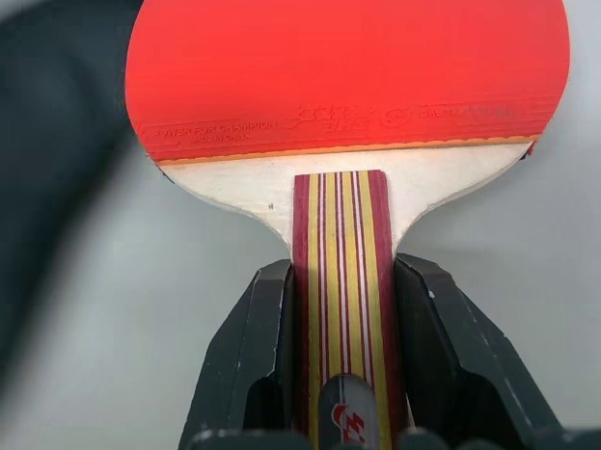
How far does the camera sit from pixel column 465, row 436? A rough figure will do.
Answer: 0.06 meters
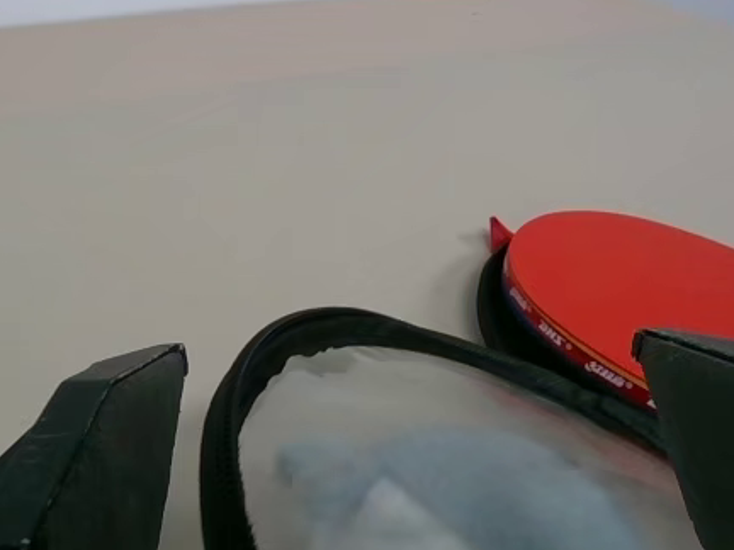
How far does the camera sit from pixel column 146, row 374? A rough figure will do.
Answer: 0.09 meters
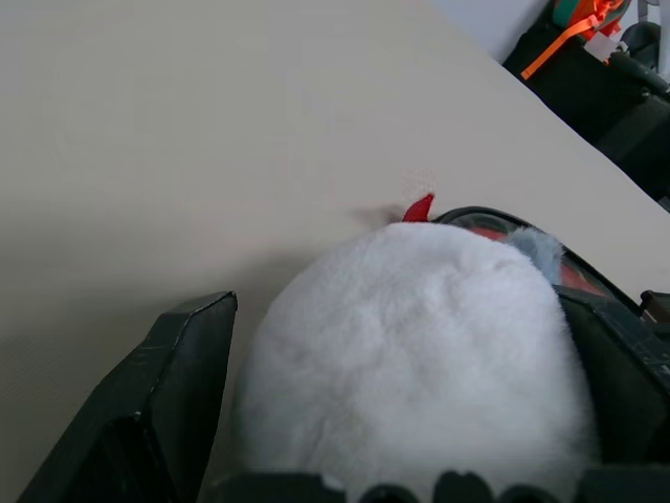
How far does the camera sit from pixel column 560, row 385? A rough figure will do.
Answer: 0.07 meters
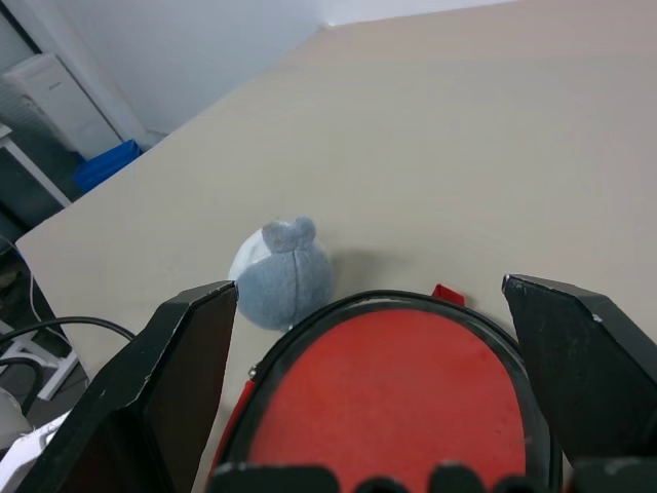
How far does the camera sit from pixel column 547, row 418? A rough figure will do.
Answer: 0.08 meters
